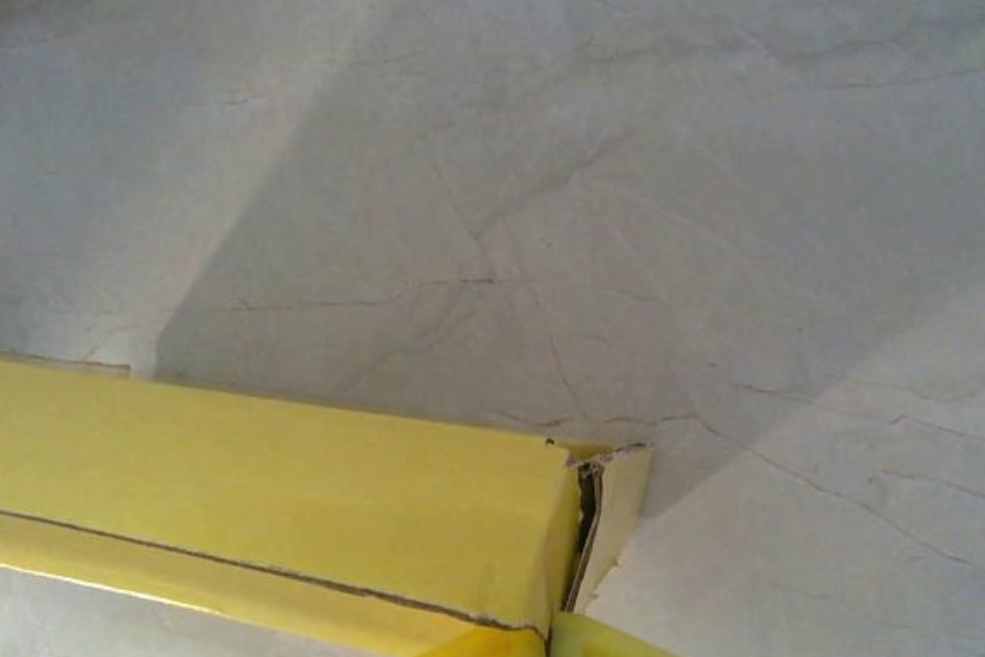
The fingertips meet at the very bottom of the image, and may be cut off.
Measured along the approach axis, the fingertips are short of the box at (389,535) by 1.0 centimeters.
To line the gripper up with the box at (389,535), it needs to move 2.2 centimeters left.
